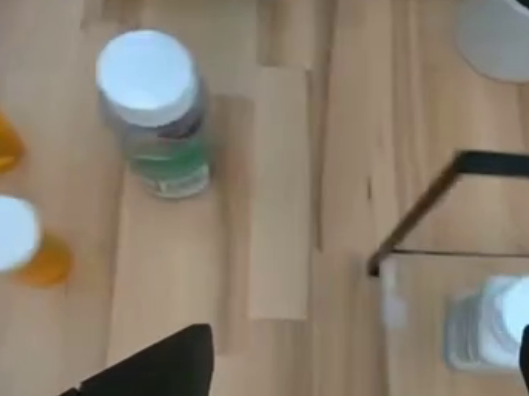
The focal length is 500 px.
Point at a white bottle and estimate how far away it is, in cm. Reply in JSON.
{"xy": [517, 301], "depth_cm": 24.4}
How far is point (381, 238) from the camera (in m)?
0.38
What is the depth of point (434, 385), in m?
0.31
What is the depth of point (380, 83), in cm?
41.6
